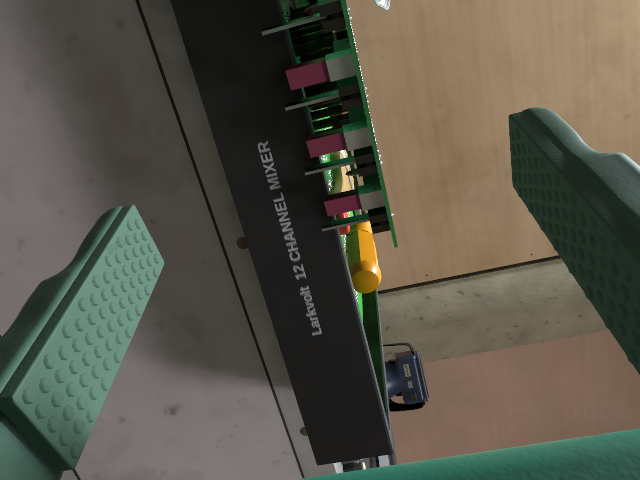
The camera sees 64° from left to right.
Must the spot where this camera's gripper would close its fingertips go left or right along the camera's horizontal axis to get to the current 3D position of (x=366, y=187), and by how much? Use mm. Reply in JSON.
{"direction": "right", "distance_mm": 20}

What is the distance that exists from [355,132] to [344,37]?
9.0 centimetres

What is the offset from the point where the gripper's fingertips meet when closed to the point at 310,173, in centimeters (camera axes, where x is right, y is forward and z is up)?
(-0.4, 7.1, 1.5)

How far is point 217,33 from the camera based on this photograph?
0.22 metres

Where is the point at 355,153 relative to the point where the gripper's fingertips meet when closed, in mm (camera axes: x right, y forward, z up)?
(14, 64, 23)

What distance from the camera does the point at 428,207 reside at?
4.665 feet

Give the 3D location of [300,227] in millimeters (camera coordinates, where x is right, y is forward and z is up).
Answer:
(-9, 244, 6)

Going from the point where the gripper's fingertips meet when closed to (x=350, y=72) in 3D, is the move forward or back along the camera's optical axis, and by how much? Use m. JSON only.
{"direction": "forward", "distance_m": 0.046}

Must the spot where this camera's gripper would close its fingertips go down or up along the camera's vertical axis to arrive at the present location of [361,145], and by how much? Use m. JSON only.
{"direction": "up", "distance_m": 0.026}

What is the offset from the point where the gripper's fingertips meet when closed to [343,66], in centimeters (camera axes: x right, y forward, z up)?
(0.8, 4.4, 5.2)

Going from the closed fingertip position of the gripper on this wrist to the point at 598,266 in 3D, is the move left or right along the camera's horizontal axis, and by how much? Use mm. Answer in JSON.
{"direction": "right", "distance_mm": 50}

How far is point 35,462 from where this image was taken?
96 mm

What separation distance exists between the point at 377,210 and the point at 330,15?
0.08 metres

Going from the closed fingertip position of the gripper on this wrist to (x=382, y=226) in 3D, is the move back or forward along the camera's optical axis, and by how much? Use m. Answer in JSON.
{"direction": "forward", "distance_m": 0.079}

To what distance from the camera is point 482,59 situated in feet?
4.14

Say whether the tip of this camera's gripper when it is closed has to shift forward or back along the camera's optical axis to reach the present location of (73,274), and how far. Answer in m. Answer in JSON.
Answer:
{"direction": "back", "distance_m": 0.026}

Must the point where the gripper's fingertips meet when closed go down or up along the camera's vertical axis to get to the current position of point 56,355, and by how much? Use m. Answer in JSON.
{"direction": "down", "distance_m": 0.036}

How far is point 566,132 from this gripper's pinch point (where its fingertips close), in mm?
64

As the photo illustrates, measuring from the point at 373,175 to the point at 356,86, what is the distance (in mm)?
68

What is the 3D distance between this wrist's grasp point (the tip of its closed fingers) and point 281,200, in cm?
9.7
